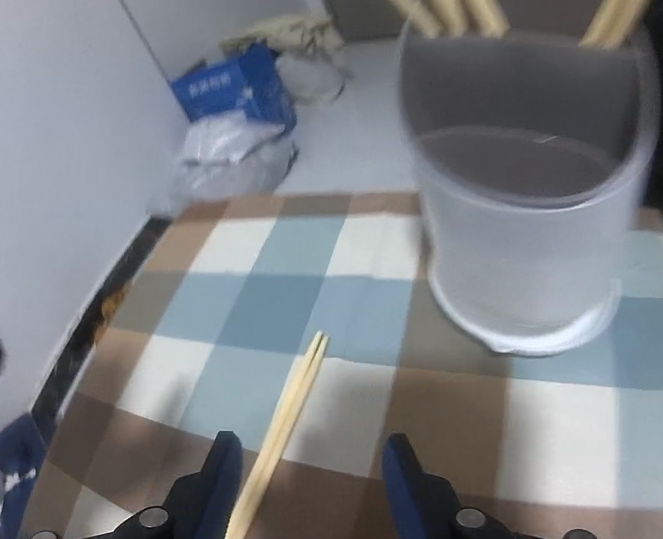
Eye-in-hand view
Please report the distance between the lens and the point at (x=31, y=433). A rough figure will do.
61cm
Is the loose chopsticks @ (x=267, y=463) more remote from the camera than the blue box @ (x=236, y=88)? Return a boolean.
false
So how far away from us is the utensil holder @ (x=525, y=190) in this picture? A rough figure will do.
13cm
What's the range from the camera to the point at (x=451, y=39)? A rough figure will do.
15cm
